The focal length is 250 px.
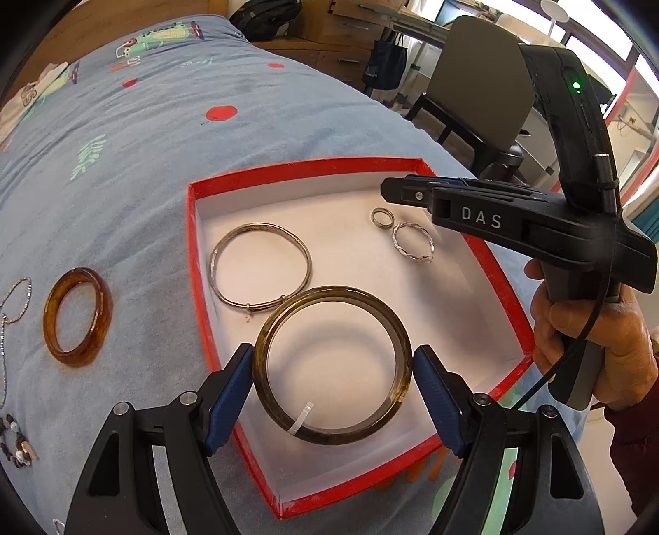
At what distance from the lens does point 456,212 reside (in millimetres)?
98

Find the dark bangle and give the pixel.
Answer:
(332,365)

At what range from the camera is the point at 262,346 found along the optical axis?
0.342 feet

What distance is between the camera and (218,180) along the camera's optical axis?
154 mm

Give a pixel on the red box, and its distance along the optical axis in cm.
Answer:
(288, 171), 17.6 cm

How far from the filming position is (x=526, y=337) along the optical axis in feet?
0.495

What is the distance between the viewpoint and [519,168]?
3.442ft

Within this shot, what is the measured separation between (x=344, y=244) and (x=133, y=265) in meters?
0.163

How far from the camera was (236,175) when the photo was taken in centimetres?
15.8

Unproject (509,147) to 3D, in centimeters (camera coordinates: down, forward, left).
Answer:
(-48.8, 67.1, -64.1)

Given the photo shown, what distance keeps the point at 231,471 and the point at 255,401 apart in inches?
1.83

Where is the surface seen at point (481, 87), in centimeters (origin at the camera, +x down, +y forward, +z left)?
(-66.8, 57.0, -50.7)

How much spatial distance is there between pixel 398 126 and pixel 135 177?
0.363 metres

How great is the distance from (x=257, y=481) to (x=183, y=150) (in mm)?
289

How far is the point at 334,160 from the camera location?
184 mm

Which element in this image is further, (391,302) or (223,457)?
(391,302)

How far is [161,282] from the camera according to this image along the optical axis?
5.64 inches

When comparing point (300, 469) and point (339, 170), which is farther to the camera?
point (339, 170)

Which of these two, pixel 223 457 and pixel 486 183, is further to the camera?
pixel 486 183
